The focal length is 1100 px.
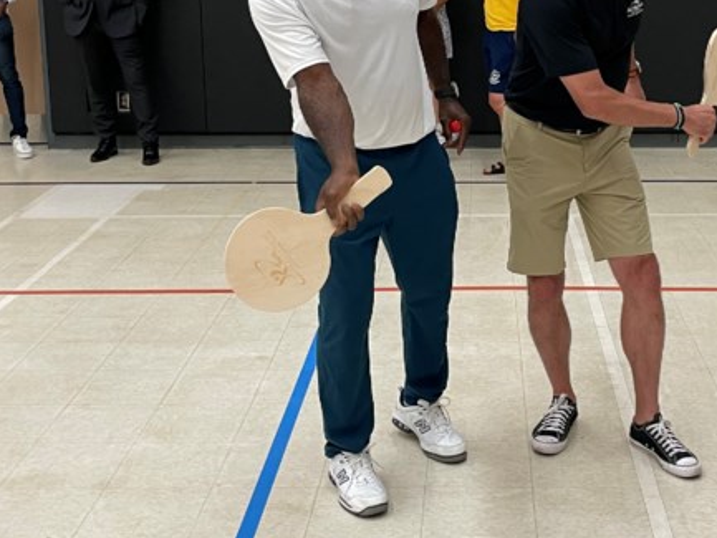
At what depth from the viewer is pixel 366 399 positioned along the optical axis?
3.45 meters

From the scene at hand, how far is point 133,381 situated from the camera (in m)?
4.46

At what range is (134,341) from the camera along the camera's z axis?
4.87 metres

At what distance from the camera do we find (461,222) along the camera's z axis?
658 cm

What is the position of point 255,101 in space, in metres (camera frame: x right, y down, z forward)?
(-0.81, -1.33, 8.79)

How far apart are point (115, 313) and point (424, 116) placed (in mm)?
2469

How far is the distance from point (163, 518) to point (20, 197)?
15.1 ft

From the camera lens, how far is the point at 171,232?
659 cm

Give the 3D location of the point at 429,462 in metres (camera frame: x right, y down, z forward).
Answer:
(0.24, 0.63, 3.69)

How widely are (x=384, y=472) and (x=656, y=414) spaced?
0.91 metres

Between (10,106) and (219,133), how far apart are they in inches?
62.7

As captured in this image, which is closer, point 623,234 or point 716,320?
point 623,234

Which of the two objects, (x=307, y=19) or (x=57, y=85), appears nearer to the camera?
(x=307, y=19)

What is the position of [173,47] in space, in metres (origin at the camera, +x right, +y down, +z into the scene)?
(-1.46, -1.75, 8.74)

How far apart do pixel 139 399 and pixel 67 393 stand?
1.00 ft

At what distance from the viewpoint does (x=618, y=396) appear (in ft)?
13.5

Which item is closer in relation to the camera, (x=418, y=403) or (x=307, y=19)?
(x=307, y=19)

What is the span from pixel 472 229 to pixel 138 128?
3.40m

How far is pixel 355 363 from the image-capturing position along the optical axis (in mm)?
3382

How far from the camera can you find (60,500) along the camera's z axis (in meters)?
3.58

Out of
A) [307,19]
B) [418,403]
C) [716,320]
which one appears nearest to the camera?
[307,19]

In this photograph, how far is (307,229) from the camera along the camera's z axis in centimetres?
295

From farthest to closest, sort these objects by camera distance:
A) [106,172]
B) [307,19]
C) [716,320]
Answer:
1. [106,172]
2. [716,320]
3. [307,19]
